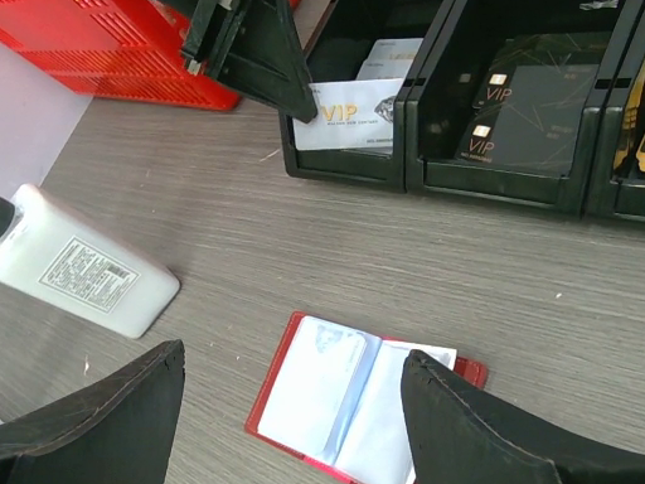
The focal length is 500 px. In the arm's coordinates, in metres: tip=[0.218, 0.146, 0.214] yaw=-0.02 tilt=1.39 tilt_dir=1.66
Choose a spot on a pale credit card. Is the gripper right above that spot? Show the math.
Pale credit card: at (354, 119)
Spot straight below the gripper: (456, 457)
Error right in the picture ≈ -0.026 m
Error up in the picture ≈ 0.240 m
Picture right, in the arm's axes = (cos(yaw), sin(yaw)) = (cos(-0.02), sin(-0.02)) = (1.000, -0.020)
Picture up, in the arm's axes = (-sin(yaw), cos(yaw)) = (0.020, 1.000)
Move = error right * picture right + error up * picture up = -0.026 * (1.000, -0.020) + 0.240 * (0.020, 1.000) = (-0.021, 0.241) m
Target = tip + move = (0.218, 0.146) + (-0.021, 0.241) = (0.197, 0.387) m
Length of the move = sqrt((-0.021)^2 + 0.241^2) = 0.242 m
Lined up (within 0.02 m)? 0.242 >= 0.02, so no
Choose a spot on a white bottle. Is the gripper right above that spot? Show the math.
White bottle: at (35, 246)
Spot straight below the gripper: (456, 457)
Error right in the picture ≈ -0.260 m
Error up in the picture ≈ 0.153 m
Picture right, in the arm's axes = (cos(yaw), sin(yaw)) = (cos(-0.02), sin(-0.02)) = (1.000, -0.020)
Picture up, in the arm's axes = (-sin(yaw), cos(yaw)) = (0.020, 1.000)
Move = error right * picture right + error up * picture up = -0.260 * (1.000, -0.020) + 0.153 * (0.020, 1.000) = (-0.257, 0.158) m
Target = tip + move = (0.218, 0.146) + (-0.257, 0.158) = (-0.039, 0.304) m
Length of the move = sqrt((-0.257)^2 + 0.158^2) = 0.302 m
Lined up (within 0.02 m)? 0.302 >= 0.02, so no
